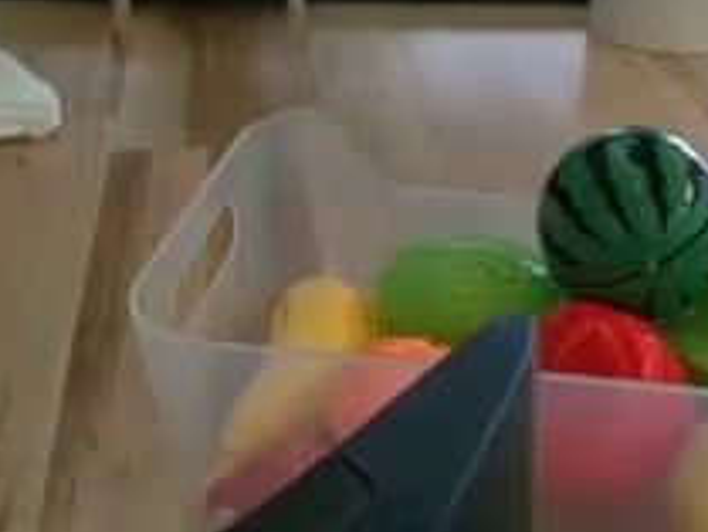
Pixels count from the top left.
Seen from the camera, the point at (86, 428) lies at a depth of 375 millimetres.
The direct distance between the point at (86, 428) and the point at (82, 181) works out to 175 millimetres.
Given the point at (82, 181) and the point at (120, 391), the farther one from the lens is the point at (82, 181).
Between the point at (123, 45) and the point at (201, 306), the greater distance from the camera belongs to the point at (123, 45).
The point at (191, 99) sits 607 millimetres from the camera.
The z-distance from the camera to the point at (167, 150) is 552 millimetres.
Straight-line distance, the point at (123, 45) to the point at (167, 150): 149 millimetres.
